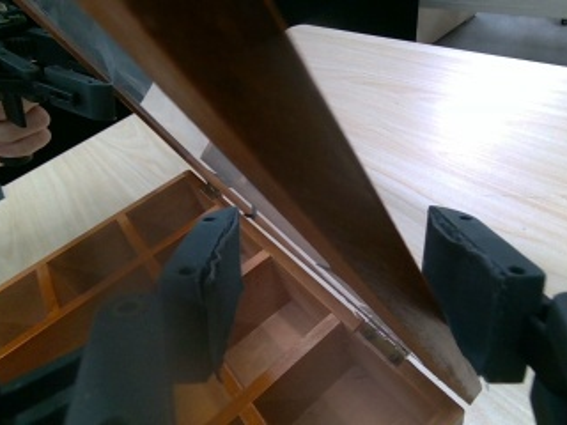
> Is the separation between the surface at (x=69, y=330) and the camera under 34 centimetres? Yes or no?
Yes.
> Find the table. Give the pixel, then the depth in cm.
(x=491, y=114), 35.4 centimetres
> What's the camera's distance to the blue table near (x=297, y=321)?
The camera can't see the blue table from here.
